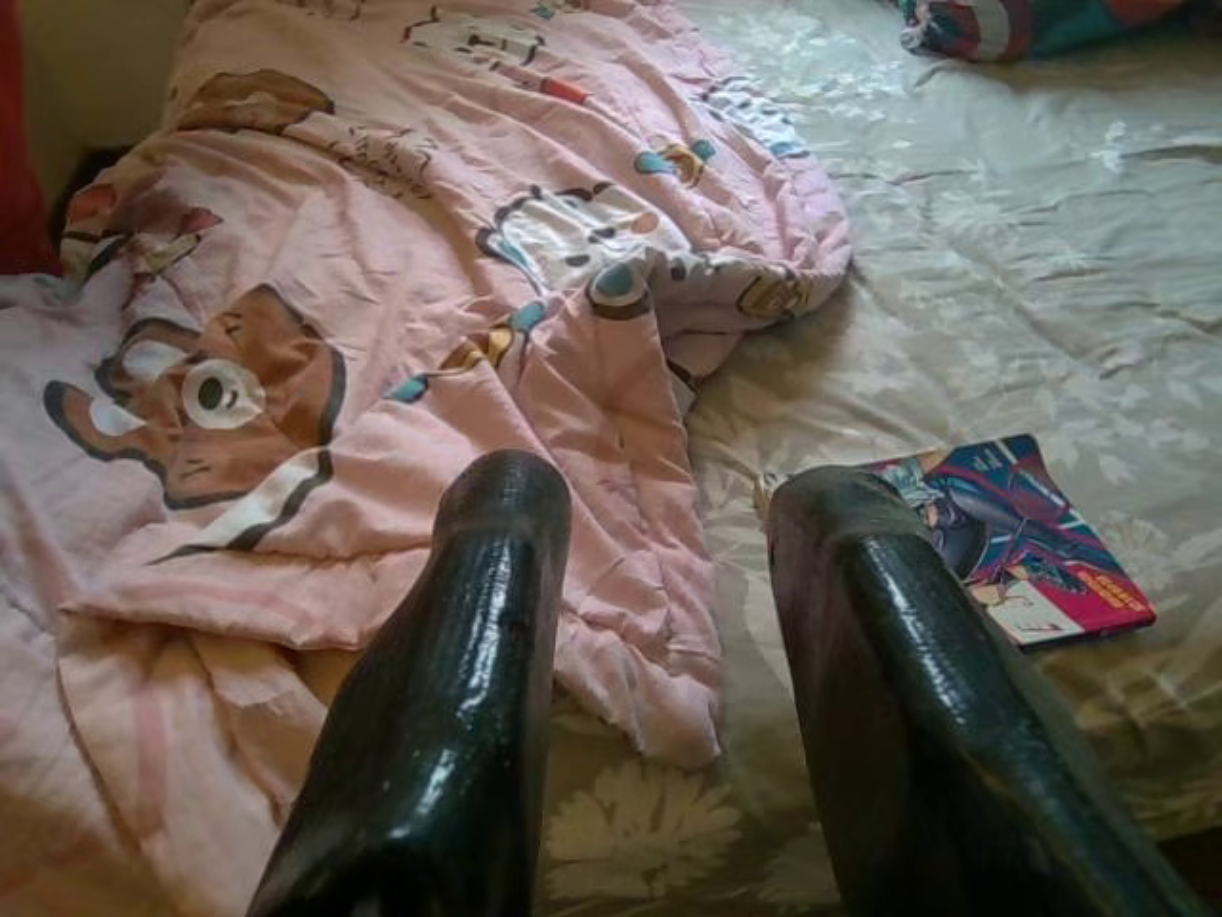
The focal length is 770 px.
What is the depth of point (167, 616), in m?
0.349
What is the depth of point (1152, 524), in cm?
51.6
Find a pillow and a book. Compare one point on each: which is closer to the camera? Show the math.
Pillow: pixel (978, 29), depth ≈ 104.6 cm
Book: pixel (1012, 535), depth ≈ 49.3 cm
Compare the depths: 49.3 < 104.6
Answer: book
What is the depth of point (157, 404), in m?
0.512
